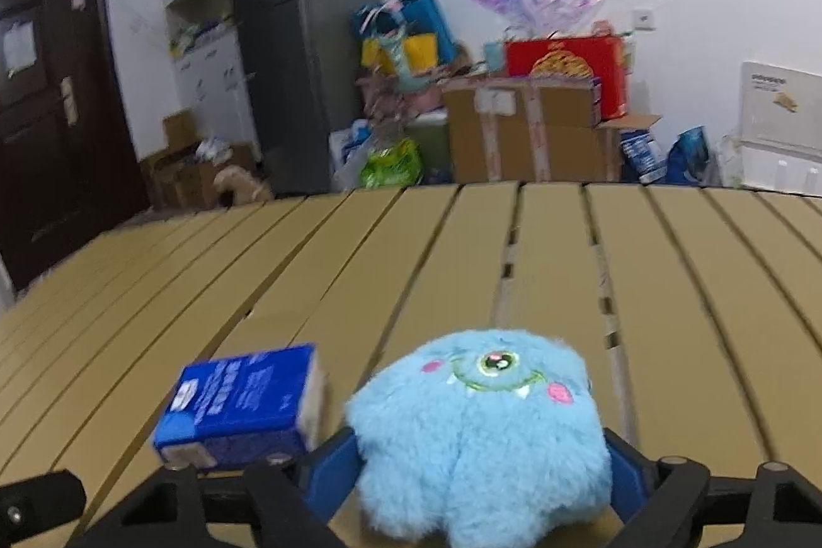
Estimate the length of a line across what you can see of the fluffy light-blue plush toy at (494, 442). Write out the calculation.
True span ≈ 6.8 cm
Edge pixels: (360, 477), (597, 416)
Span in the image = sqrt((597 - 360)^2 + (477 - 416)^2) = 245 px
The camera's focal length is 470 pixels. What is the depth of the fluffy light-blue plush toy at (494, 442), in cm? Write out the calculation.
Distance = focal length * true span / span in the image = 470 * 6.8 / 245 = 13.0 cm
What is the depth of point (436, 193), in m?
0.45
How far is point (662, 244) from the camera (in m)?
0.32
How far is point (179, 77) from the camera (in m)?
2.46
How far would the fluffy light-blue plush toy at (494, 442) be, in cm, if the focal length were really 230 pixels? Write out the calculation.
Distance = focal length * true span / span in the image = 230 * 6.8 / 245 = 6.4 cm
